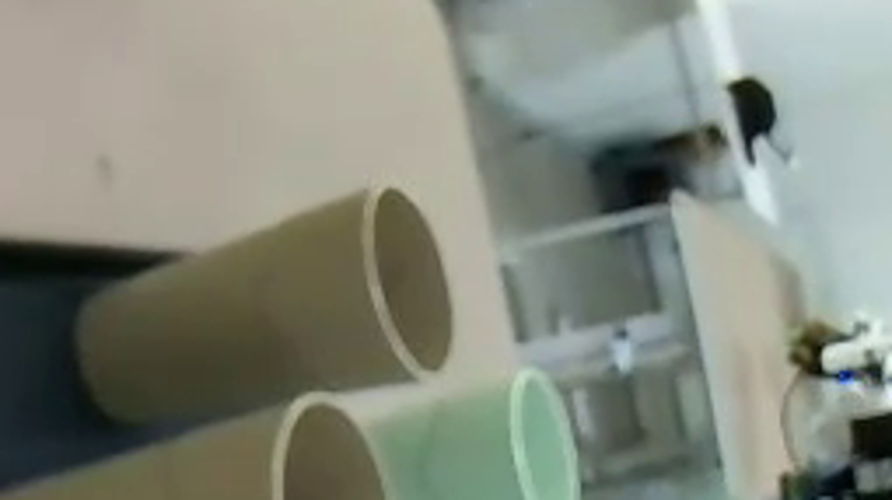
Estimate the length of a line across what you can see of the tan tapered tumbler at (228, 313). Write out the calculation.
Real size ~ 17.0 cm
Opposite edges: (79, 341), (447, 274)
Apparent size = sqrt((447 - 79)**2 + (341 - 274)**2) = 374 px
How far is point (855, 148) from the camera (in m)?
4.761
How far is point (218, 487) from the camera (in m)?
0.420
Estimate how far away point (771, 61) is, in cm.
417.1
